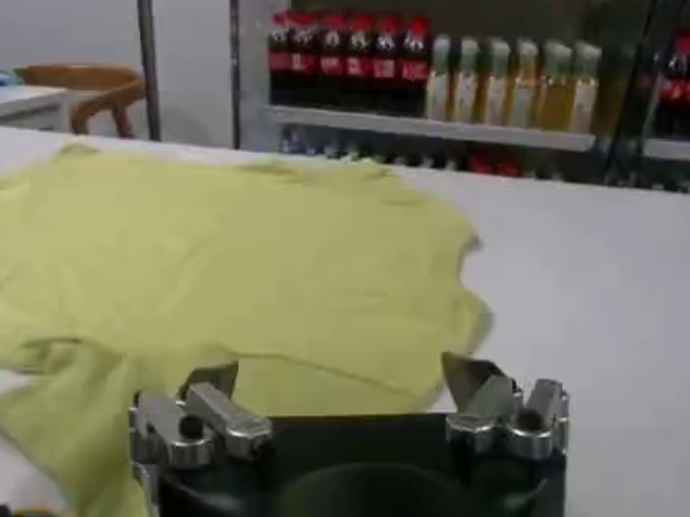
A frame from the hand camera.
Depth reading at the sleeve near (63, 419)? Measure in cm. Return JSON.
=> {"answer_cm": 24.4}
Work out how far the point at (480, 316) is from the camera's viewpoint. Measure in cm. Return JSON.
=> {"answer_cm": 36.1}
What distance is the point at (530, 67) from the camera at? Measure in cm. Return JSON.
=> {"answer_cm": 128.3}
